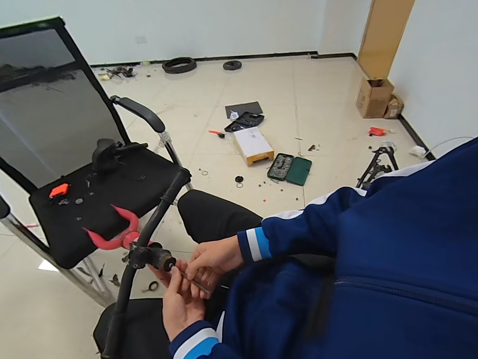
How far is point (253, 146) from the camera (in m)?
1.601
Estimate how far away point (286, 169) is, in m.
1.446
